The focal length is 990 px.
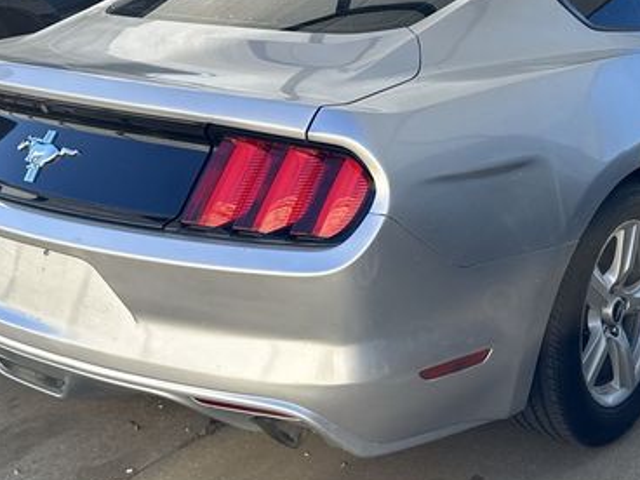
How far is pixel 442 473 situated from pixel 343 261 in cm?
99

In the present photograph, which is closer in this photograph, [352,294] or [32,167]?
[352,294]

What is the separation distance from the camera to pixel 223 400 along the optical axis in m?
2.25

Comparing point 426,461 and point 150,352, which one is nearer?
point 150,352

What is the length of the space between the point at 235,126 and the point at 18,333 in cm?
78

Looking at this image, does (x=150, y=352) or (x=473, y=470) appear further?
(x=473, y=470)

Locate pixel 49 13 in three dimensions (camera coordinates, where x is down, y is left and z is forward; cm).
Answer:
(-103, 122, 453)

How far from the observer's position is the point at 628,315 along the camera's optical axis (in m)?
2.97

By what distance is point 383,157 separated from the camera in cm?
210

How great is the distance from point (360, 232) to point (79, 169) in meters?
0.74

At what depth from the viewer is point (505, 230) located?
2.34 m

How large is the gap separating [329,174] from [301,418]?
1.76 feet

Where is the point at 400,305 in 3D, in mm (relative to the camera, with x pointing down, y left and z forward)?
(143, -178, 2184)

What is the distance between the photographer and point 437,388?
232 centimetres

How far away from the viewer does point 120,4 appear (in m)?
3.34

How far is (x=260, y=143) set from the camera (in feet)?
7.21

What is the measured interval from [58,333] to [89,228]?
283mm

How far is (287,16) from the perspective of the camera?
2832 millimetres

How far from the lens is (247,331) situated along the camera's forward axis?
2.21 meters

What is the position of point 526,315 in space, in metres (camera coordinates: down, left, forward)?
(0.19, -0.52, 2.46)

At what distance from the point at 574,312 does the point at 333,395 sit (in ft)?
2.63
